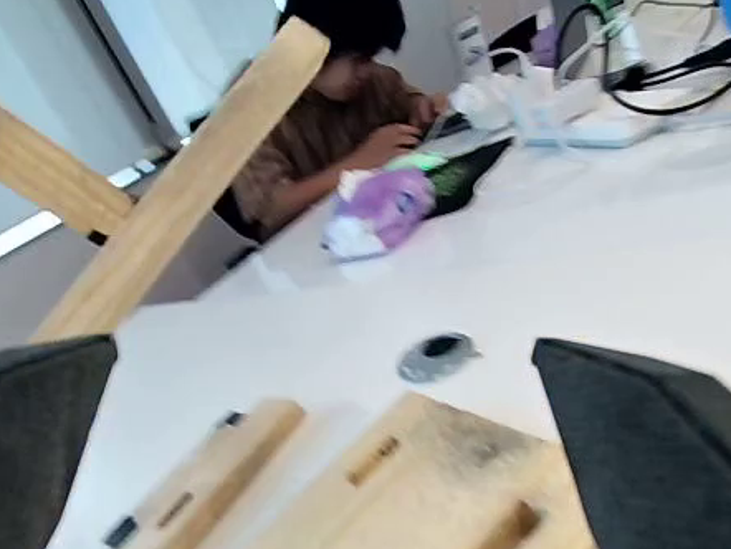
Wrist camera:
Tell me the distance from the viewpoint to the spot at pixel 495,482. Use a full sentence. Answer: The distance between the lens and the spot at pixel 495,482 is 0.214 m.
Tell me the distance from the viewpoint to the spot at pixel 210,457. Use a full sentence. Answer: The distance between the lens and the spot at pixel 210,457 is 0.334 m.
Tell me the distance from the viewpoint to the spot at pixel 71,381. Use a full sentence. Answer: The distance between the lens and the spot at pixel 71,381 is 0.074 m.
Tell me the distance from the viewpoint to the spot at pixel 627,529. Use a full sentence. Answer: The distance between the lens and the spot at pixel 627,529 is 0.072 m.
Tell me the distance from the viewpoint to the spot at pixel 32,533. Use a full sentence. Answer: The distance between the lens and the spot at pixel 32,533 is 0.062 m.
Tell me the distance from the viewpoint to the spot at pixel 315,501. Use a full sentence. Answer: The distance between the lens and the spot at pixel 315,501 is 0.247 m.
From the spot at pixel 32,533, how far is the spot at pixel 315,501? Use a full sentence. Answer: distance from the spot at pixel 32,533 to the spot at pixel 315,501 is roughly 0.203 m
